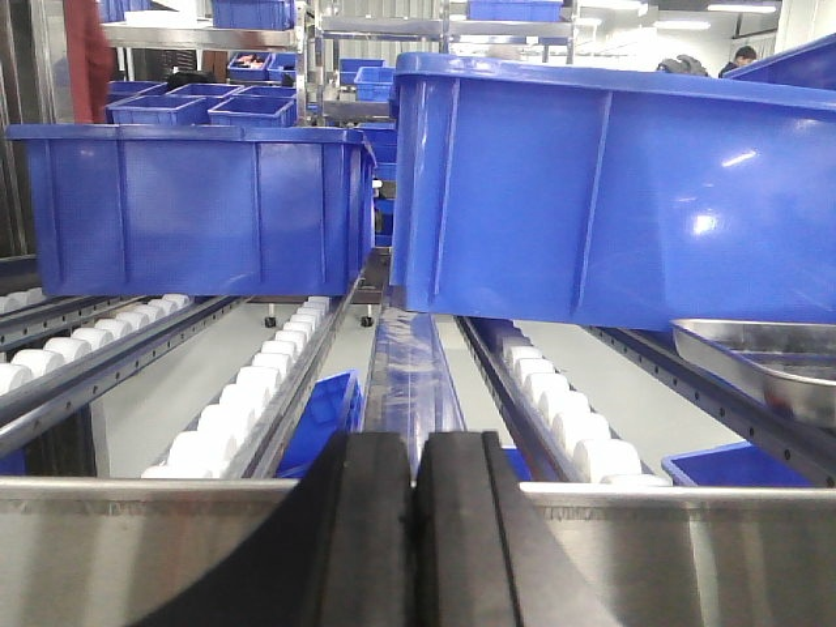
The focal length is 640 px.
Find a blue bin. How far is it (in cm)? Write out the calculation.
Position in the image: (615, 197)
Edges: (604, 325), (626, 70)
Size in pixels = sqrt((626 - 604)^2 + (325 - 70)^2) = 256 px
True size: about 17.4 cm
Depth = focal length * true size / size in pixels = 640 * 17.4 / 256 = 43.5 cm
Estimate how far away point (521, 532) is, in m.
0.080
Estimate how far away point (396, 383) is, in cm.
36.1
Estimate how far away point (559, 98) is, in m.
0.417
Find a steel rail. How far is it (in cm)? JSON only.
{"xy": [157, 547], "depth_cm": 18.0}
